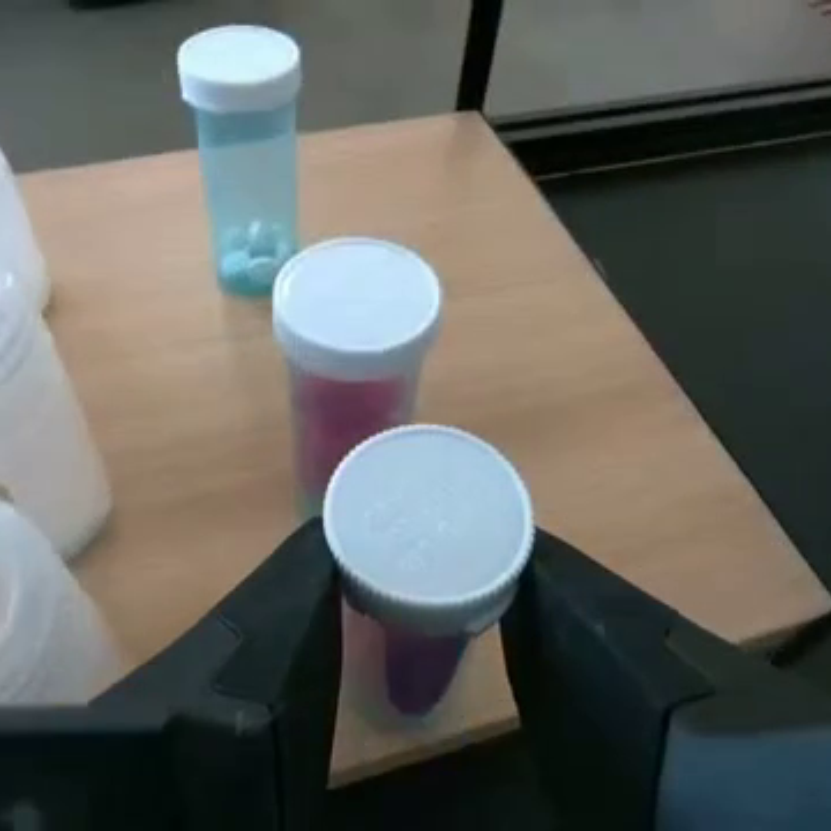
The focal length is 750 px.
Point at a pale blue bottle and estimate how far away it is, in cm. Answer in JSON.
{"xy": [236, 58], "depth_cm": 16.1}
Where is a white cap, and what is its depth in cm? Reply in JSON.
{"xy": [430, 527], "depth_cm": 9.1}
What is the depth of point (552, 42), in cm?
210.9
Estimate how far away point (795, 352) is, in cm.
25.8
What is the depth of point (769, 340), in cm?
26.1
